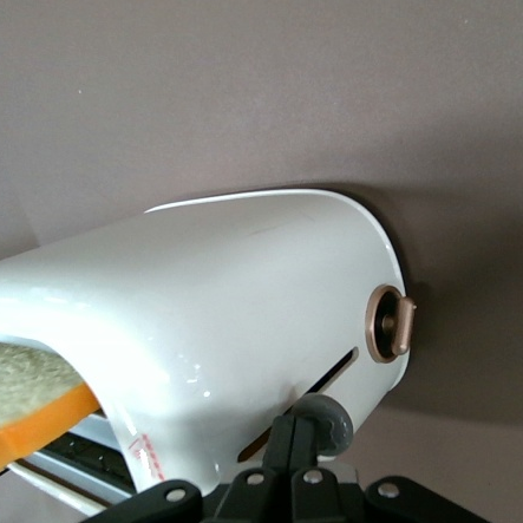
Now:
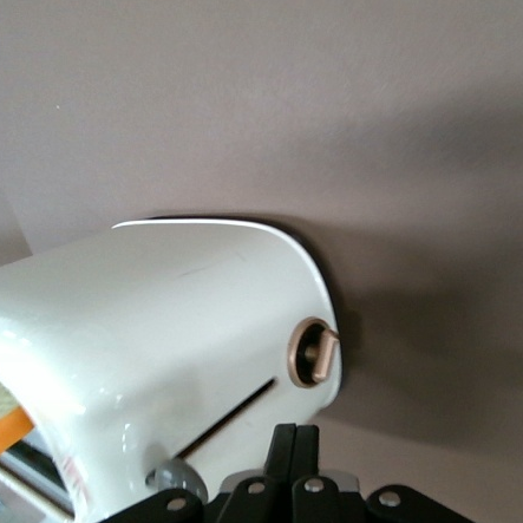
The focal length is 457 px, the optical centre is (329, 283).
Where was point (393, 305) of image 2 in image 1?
[470, 270]
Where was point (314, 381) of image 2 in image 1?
[393, 354]
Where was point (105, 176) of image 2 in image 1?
[131, 161]
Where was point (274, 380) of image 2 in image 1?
[353, 353]
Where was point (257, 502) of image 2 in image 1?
on the gripper
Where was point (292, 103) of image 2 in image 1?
[353, 53]
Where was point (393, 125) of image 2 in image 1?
[475, 64]
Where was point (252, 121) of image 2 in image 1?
[305, 78]
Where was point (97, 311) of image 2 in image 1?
[164, 269]
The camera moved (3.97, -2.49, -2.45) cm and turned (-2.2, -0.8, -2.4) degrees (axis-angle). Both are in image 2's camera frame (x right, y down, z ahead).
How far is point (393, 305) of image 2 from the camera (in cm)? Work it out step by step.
Match in image 1: (470, 270)
Lens distortion: small
Without the rotation = (470, 270) rotated by (2.2, 0.8, 2.4) degrees = (478, 258)
Shift in x = 478 - 393 = 85 px
Pixels from centre = 478 - 329 = 149 px
Depth = (focal length * move right - pixels from centre * move ahead) / shift = (457 * 3.97 - 149 * (-2.45)) / 85 = (1814.29 - (-365.05)) / 85 = 2179.34 / 85 = 25.6 cm
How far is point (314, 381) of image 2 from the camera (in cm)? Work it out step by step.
Match in image 1: (393, 354)
Lens distortion: small
Without the rotation = (393, 354) rotated by (2.2, 0.8, 2.4) degrees = (397, 339)
Shift in x = 397 - 314 = 83 px
Pixels from centre = 397 - 329 = 68 px
Depth = (focal length * move right - pixels from centre * move ahead) / shift = (457 * 3.97 - 68 * (-2.45)) / 83 = (1814.29 - (-166.6)) / 83 = 1980.89 / 83 = 23.9 cm
